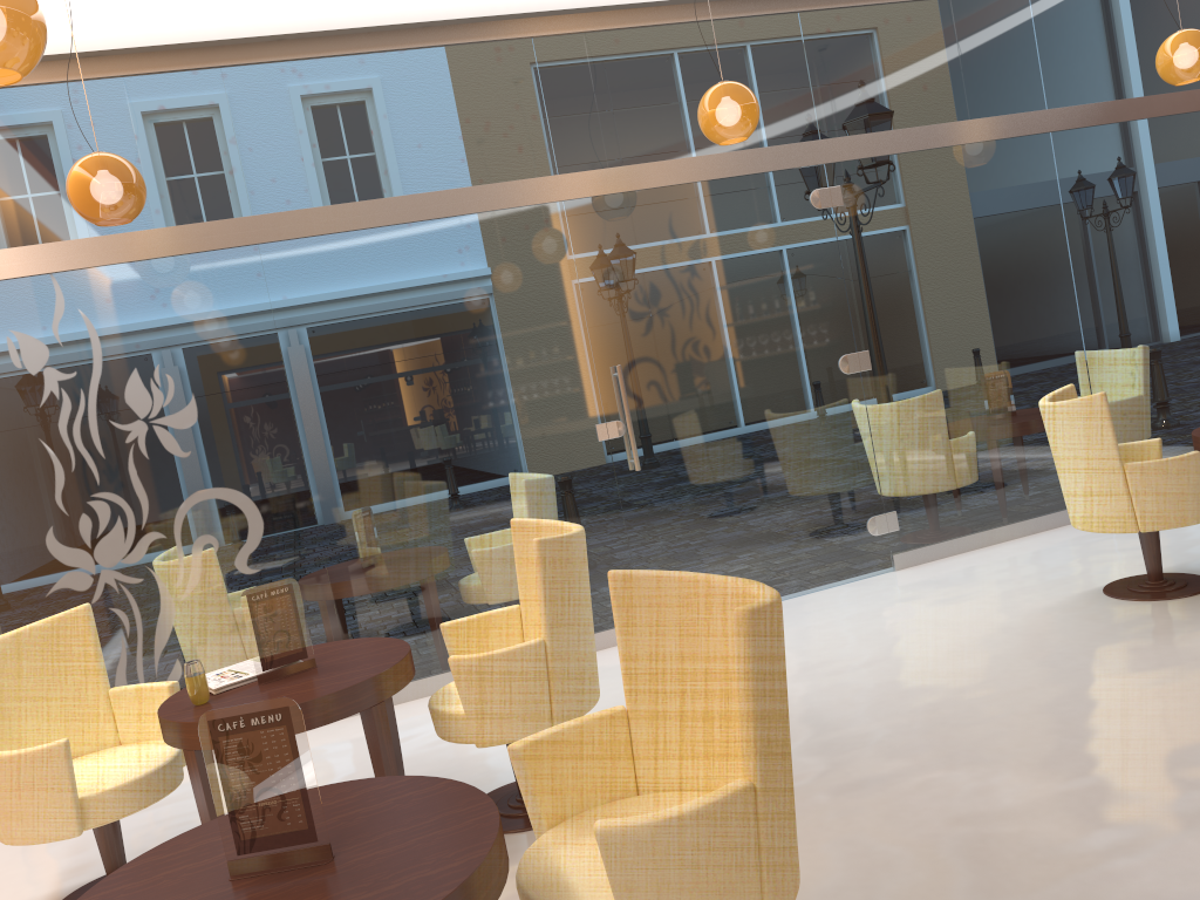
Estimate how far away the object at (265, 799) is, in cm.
203.9
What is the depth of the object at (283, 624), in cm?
367.3
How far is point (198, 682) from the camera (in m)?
3.474
